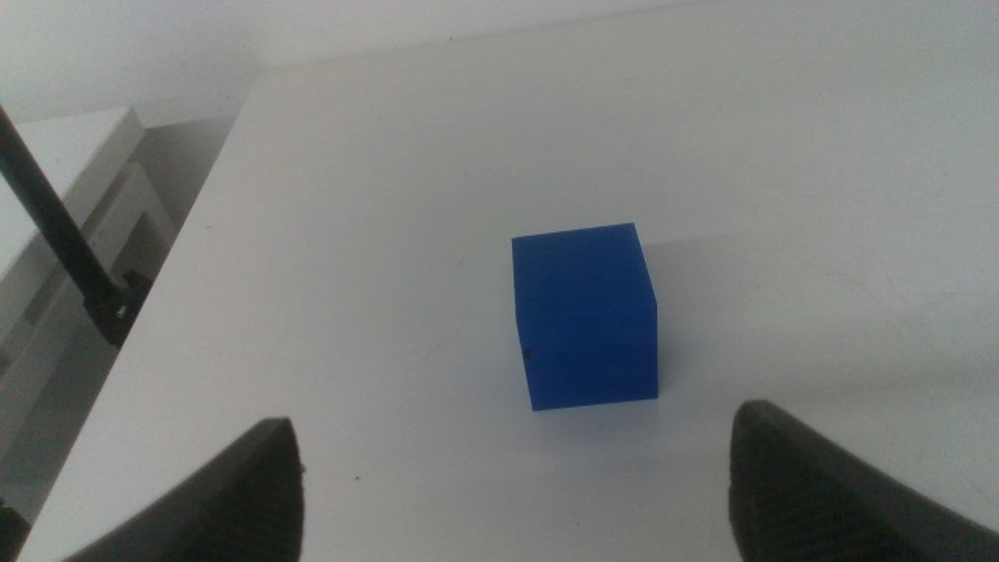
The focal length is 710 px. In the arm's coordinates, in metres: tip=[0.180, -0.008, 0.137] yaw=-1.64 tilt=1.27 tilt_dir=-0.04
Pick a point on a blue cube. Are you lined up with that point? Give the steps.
Blue cube: at (581, 317)
Going straight down, the gripper lands: below the image
Offset right in the image: about 0.017 m
Offset up in the image: about 0.100 m
Image right, in the arm's axes = (cos(yaw), sin(yaw)) = (cos(-1.64), sin(-1.64)) = (-0.069, -0.998)
Image up, in the arm's axes = (-sin(yaw), cos(yaw)) = (0.998, -0.069)
Move = offset right * image right + offset up * image up = 0.017 * (-0.069, -0.998) + 0.100 * (0.998, -0.069) = (0.099, -0.024) m
Goal = tip + move = (0.180, -0.008) + (0.099, -0.024) = (0.279, -0.032) m
Distance to move = sqrt(0.099^2 + (-0.024)^2) = 0.102 m
Lined up (within 0.02 m)? 0.102 >= 0.02, so no
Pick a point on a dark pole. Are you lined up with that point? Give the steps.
Dark pole: at (61, 234)
Going straight down, the gripper lands: below the image
Offset right in the image: about -0.278 m
Offset up in the image: about 0.276 m
Image right, in the arm's axes = (cos(yaw), sin(yaw)) = (cos(-1.64), sin(-1.64)) = (-0.069, -0.998)
Image up, in the arm's axes = (-sin(yaw), cos(yaw)) = (0.998, -0.069)
Move = offset right * image right + offset up * image up = -0.278 * (-0.069, -0.998) + 0.276 * (0.998, -0.069) = (0.295, 0.258) m
Goal = tip + move = (0.180, -0.008) + (0.295, 0.258) = (0.475, 0.250) m
Distance to move = sqrt(0.295^2 + 0.258^2) = 0.392 m
Lined up (within 0.02 m)? 0.392 >= 0.02, so no
